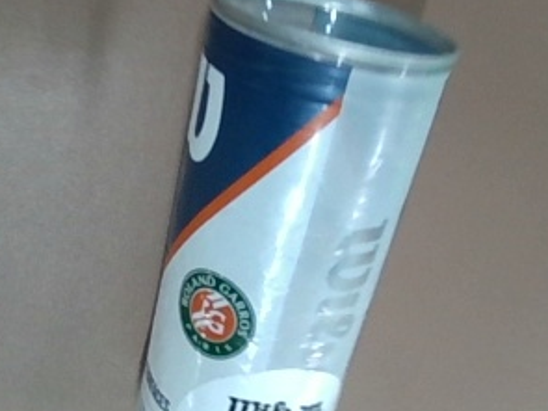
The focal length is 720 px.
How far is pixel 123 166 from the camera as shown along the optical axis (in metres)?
0.26

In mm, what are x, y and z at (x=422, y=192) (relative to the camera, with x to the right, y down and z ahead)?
(58, -5, 287)

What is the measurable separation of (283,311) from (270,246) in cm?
2.2

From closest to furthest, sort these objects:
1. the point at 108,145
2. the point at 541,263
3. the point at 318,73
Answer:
the point at 318,73
the point at 108,145
the point at 541,263

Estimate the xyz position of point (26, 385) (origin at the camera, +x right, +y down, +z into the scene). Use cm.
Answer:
(-10.4, 7.6, 29.9)

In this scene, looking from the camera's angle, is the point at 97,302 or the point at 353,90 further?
the point at 97,302

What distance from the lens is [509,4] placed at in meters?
0.25

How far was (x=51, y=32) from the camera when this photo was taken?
9.03 inches

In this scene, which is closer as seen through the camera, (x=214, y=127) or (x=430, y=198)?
(x=214, y=127)

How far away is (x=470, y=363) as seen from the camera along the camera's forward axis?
33.8 cm

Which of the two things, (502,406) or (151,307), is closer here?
(151,307)

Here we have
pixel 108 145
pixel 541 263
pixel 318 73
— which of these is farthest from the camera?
pixel 541 263

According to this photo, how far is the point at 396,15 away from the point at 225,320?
11.2 cm

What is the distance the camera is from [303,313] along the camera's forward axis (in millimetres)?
220

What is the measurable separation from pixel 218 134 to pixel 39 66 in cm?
7.4

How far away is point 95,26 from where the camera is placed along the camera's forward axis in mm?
231

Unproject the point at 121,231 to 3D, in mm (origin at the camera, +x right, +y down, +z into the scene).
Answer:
(-57, 10, 269)

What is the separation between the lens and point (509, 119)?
10.93 inches

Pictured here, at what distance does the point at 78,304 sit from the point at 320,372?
0.344 ft

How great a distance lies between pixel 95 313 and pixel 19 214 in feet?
0.17

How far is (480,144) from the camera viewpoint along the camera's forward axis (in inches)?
11.07

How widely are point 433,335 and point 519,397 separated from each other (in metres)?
0.07

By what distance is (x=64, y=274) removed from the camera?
10.85 inches
